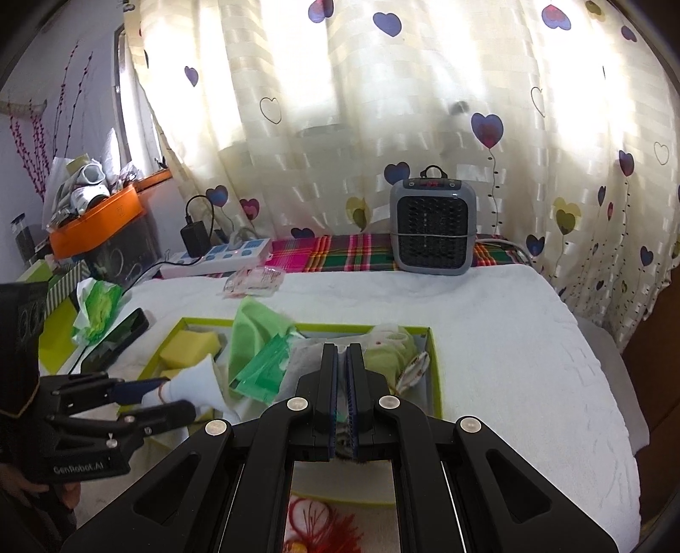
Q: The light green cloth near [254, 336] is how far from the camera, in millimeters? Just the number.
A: 201
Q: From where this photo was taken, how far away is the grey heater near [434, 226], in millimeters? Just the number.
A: 315
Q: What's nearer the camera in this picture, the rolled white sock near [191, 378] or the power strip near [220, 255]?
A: rolled white sock
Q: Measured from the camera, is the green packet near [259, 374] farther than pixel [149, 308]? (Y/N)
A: N
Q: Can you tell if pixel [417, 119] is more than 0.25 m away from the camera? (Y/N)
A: Y
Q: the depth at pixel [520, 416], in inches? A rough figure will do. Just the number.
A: 6
